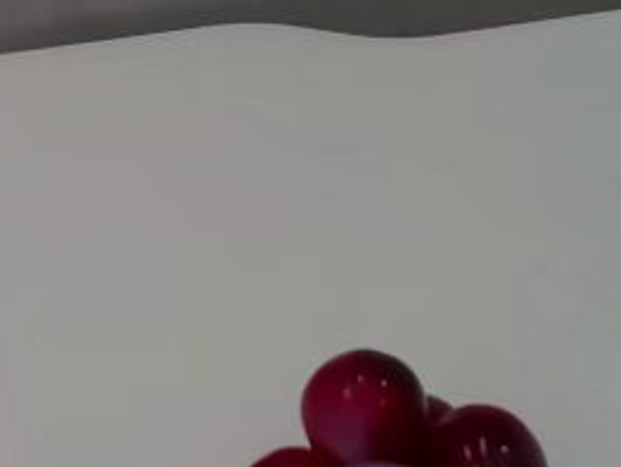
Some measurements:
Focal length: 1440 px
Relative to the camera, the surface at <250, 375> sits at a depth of 13 inches.
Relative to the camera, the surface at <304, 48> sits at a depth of 17 inches.
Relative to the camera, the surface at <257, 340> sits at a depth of 13 inches.
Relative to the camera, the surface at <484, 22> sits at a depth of 18 inches.
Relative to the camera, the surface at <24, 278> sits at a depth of 14 inches.
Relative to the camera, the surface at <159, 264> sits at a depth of 14 inches.
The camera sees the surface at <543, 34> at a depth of 17 inches.
